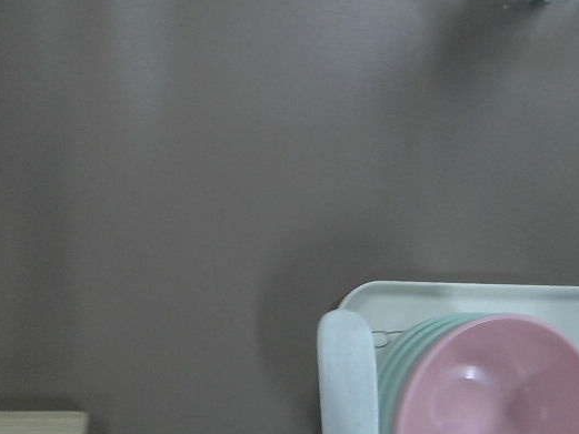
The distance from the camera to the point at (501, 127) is 43.2 cm.
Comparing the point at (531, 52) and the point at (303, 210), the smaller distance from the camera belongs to the point at (303, 210).
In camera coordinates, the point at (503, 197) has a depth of 42.2 cm.
